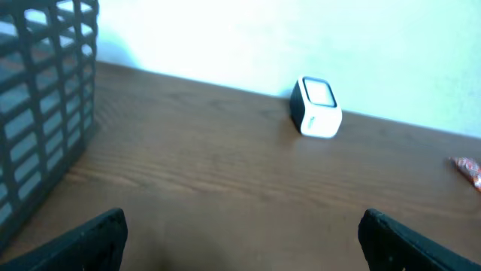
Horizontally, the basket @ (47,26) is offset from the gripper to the left.
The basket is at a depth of 18 cm.
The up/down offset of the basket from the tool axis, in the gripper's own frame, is 7 cm up.
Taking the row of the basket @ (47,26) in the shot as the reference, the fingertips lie below it.
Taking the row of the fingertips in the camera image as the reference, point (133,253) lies below it.
